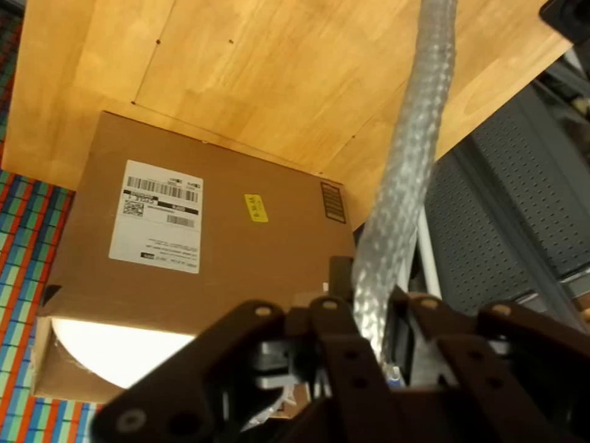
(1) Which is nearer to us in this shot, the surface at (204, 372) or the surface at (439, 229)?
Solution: the surface at (204, 372)
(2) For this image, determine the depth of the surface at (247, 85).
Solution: ~0.603 meters
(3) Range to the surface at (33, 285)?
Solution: ~0.838 meters
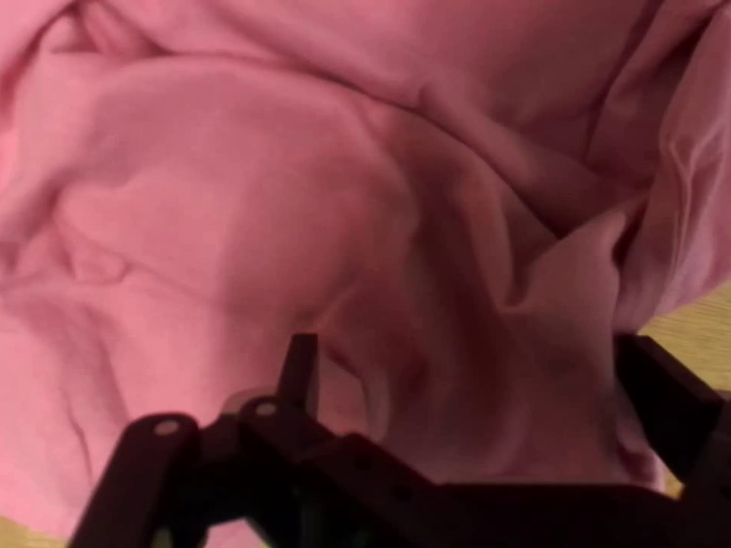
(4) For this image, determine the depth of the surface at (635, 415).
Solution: ~0.150 meters
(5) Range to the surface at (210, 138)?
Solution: ~0.153 meters
